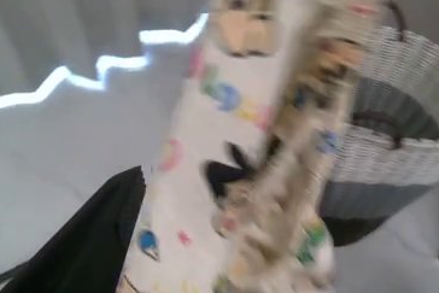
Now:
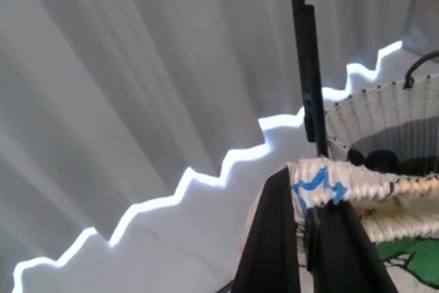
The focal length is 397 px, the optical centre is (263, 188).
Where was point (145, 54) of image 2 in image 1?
out of view
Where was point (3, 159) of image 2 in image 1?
out of view
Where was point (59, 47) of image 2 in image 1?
out of view
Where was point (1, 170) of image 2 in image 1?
out of view
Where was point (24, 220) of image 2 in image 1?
out of view
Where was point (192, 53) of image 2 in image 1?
out of view
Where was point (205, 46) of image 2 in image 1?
out of view
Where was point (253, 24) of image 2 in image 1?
out of view
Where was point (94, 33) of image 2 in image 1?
out of view
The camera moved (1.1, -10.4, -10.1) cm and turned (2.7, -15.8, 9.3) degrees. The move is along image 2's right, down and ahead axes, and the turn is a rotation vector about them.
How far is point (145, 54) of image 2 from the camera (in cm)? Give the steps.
Same point in image 1: out of view, so can't triangulate
Depth by eye ≈ 99.4 cm
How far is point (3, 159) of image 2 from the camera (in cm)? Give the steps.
Same point in image 1: out of view, so can't triangulate
Depth by eye ≈ 95.5 cm
